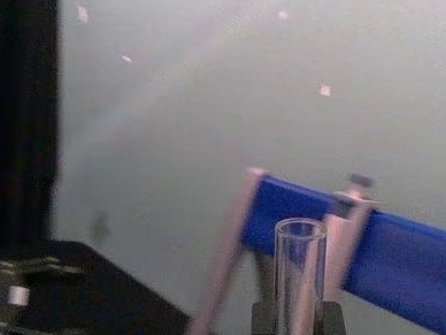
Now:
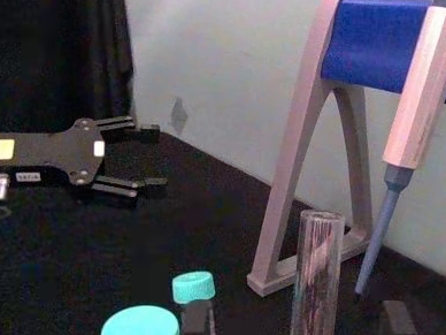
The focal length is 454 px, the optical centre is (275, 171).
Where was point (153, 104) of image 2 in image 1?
[75, 213]
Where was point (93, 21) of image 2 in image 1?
[23, 129]
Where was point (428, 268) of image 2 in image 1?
out of view
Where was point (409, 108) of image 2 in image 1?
hidden
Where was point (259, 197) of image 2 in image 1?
[177, 327]
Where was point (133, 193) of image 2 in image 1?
out of view
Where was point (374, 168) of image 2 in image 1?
hidden
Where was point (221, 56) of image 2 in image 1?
[150, 184]
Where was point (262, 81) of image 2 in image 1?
[188, 213]
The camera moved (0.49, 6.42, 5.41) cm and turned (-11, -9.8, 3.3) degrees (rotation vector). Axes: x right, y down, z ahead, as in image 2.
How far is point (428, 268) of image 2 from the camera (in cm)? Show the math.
In image 1: out of view, so can't triangulate
Depth ≈ 48.6 cm
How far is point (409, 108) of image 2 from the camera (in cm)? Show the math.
In image 1: hidden, so can't triangulate
Depth ≈ 28.8 cm
